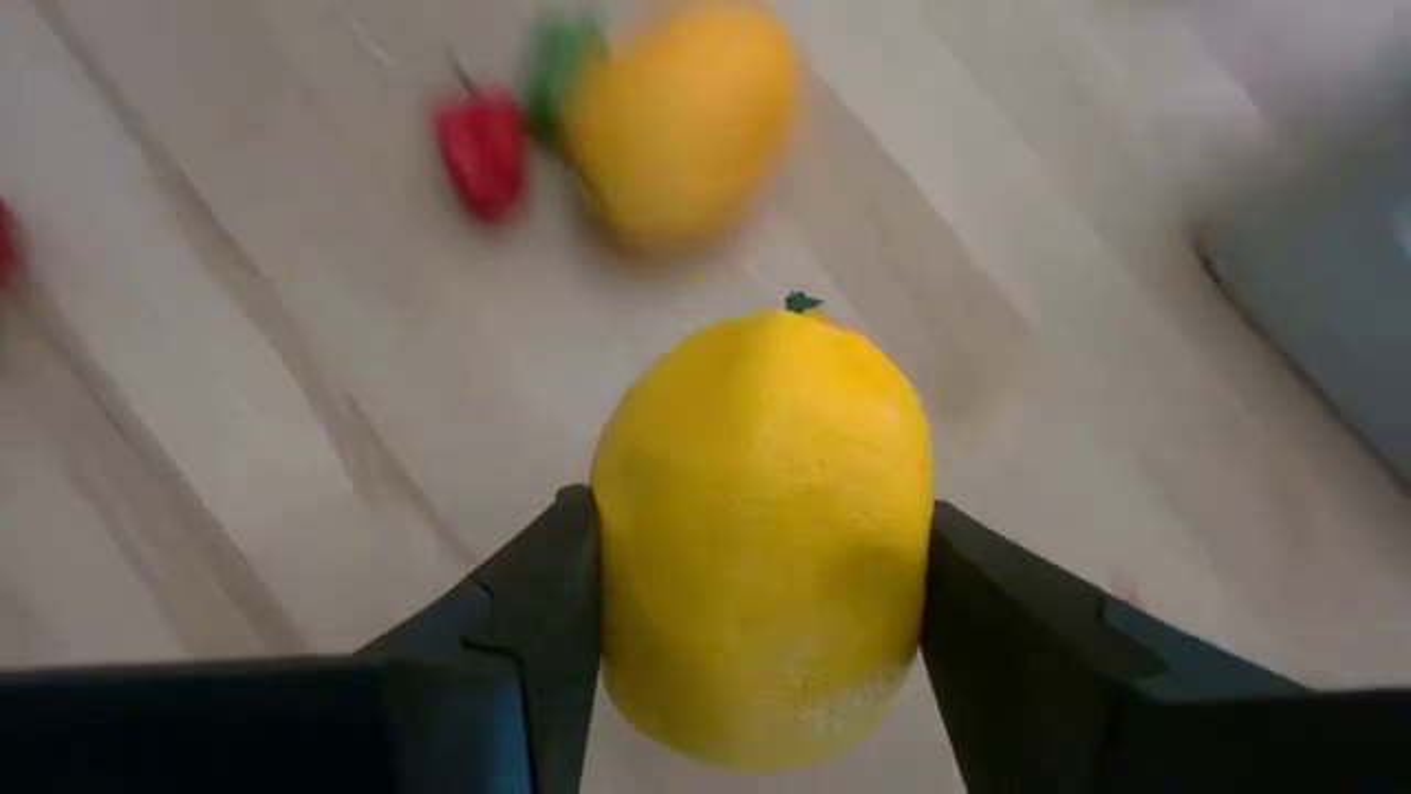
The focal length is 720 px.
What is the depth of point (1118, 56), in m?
0.272
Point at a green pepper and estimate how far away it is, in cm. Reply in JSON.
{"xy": [569, 45], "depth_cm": 21.0}
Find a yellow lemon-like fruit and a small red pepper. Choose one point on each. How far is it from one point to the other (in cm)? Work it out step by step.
Yellow lemon-like fruit: at (761, 464), depth ≈ 8.6 cm
Small red pepper: at (477, 120), depth ≈ 20.3 cm
Gap across the image ≈ 11.4 cm
Depth gap = 20.3 - 8.6 = 11.7 cm
Total distance = sqrt(gap across the image^2 + depth gap^2) = sqrt(11.4^2 + 11.7^2) = 16.3 cm
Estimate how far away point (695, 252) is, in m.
0.230
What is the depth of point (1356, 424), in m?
0.245
